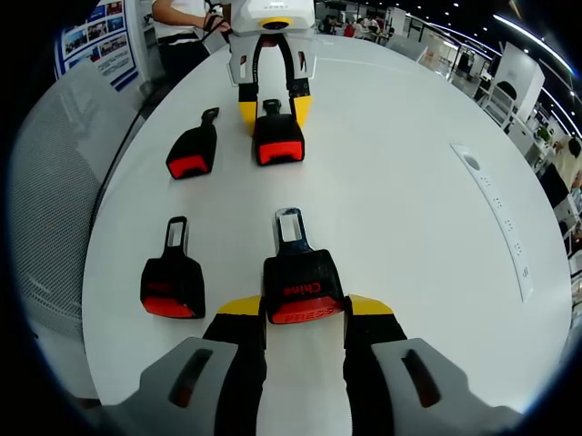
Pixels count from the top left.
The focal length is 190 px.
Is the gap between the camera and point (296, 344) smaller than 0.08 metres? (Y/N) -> N
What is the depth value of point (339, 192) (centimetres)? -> Roughly 18.5 centimetres.
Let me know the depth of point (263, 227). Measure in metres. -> Maybe 0.163 metres.
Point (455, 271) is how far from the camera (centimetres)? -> Close to 14.1 centimetres.
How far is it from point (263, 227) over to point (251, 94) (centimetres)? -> Close to 15.0 centimetres.
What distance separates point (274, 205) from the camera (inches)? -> 6.9 inches.
